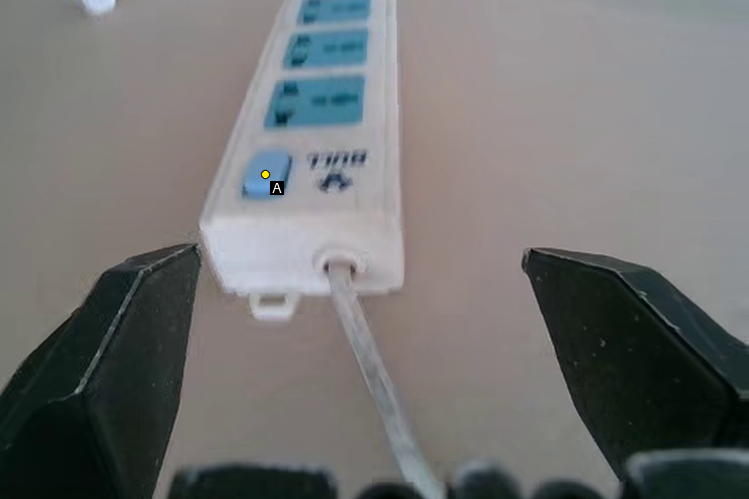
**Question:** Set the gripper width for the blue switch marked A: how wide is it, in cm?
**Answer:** 1.4

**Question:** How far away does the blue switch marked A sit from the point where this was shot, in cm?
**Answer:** 15.9

